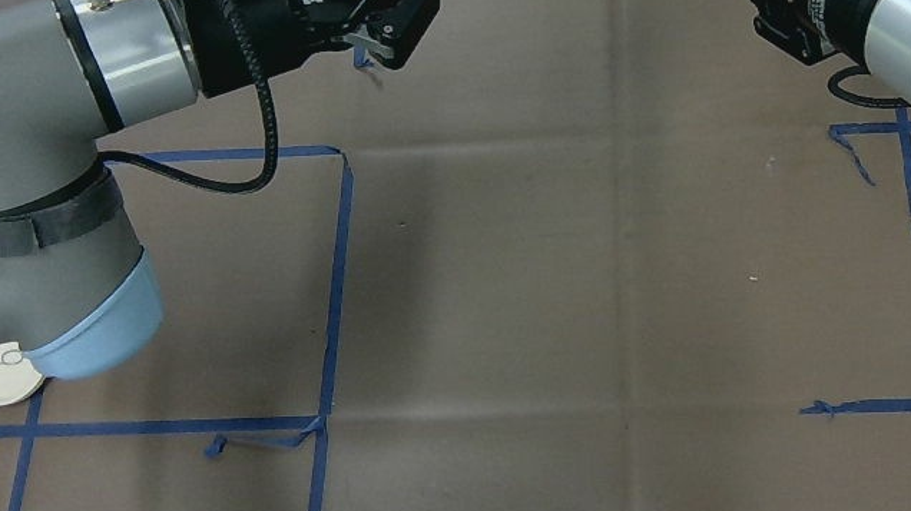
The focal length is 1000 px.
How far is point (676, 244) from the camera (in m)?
0.838
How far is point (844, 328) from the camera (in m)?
0.804
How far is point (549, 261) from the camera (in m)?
0.840
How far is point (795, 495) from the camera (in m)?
0.755
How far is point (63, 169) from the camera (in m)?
0.499
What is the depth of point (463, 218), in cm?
86.3
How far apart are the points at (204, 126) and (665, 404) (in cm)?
48.5
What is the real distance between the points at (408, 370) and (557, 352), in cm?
12.1
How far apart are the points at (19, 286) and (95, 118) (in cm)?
9.6
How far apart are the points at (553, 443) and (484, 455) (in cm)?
5.4
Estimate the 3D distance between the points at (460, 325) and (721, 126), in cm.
28.3
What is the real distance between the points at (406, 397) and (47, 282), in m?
0.342
